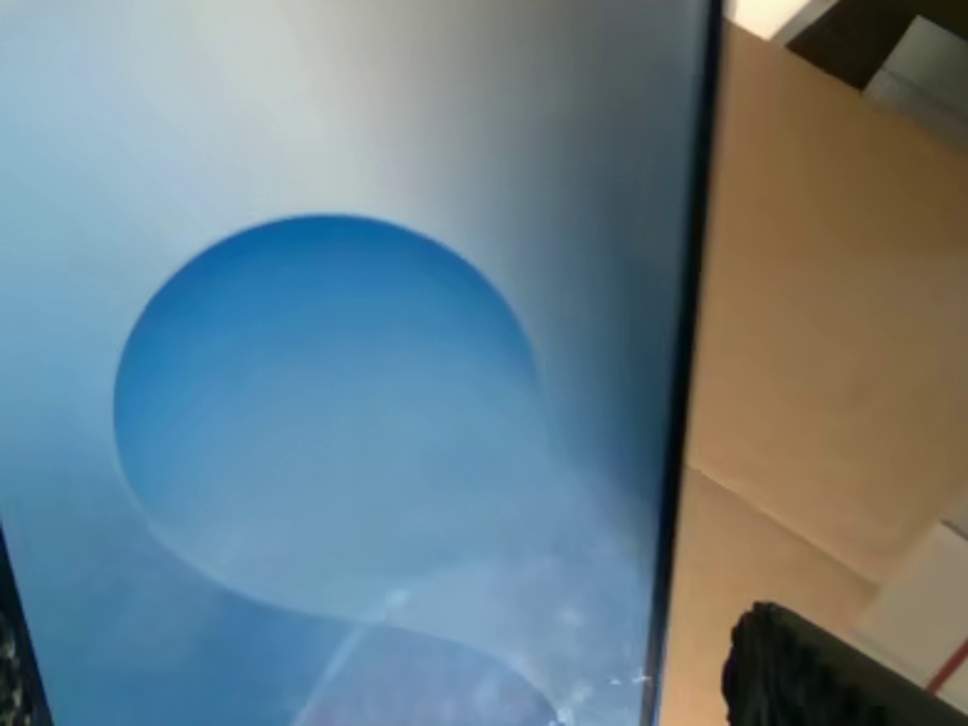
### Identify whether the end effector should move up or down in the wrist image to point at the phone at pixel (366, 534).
up

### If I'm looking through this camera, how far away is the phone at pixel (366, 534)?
8.7 centimetres

